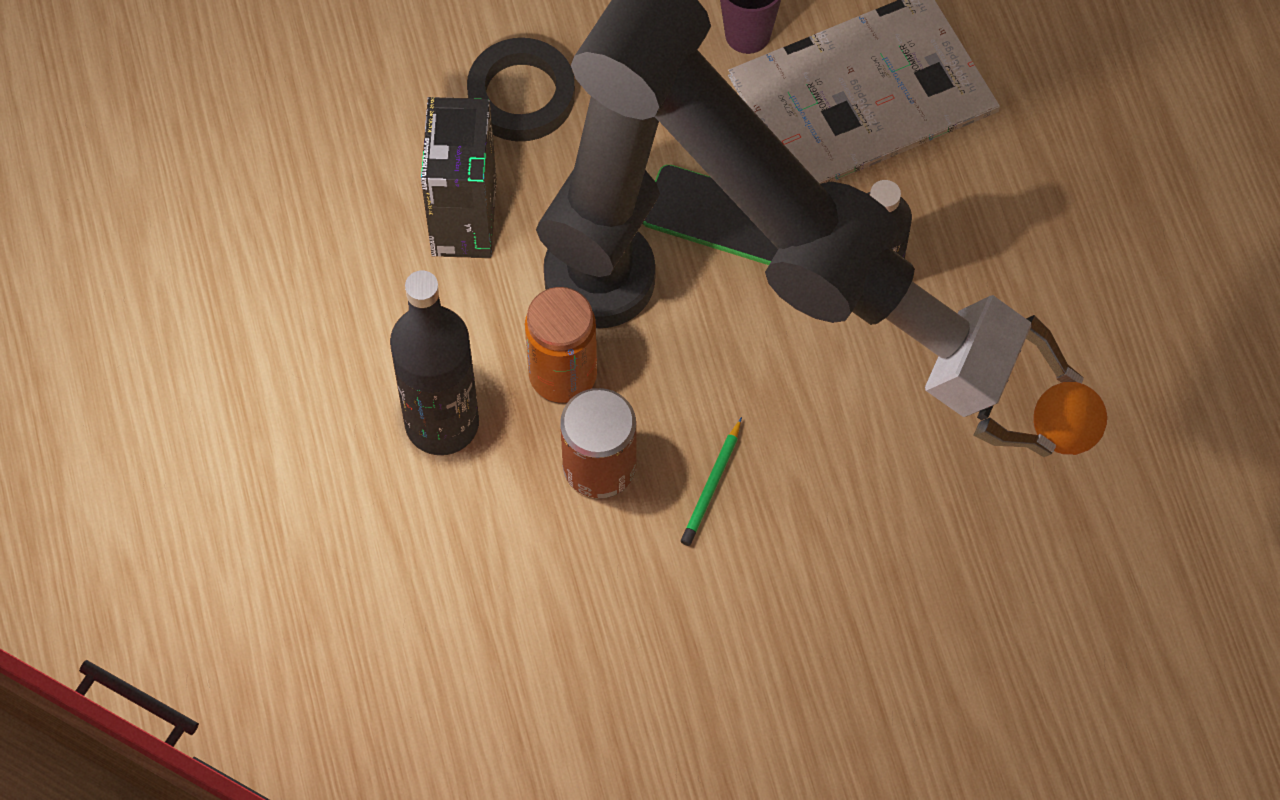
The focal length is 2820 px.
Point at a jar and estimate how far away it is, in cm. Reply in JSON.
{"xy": [561, 344], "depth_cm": 275.0}
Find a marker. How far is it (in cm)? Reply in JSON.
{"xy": [710, 485], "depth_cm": 281.9}
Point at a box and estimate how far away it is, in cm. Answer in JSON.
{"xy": [459, 177], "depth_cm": 279.1}
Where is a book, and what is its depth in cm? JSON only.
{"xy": [866, 88], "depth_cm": 301.3}
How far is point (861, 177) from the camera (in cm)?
298.1
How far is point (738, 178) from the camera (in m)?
2.501
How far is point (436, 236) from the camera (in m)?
2.899
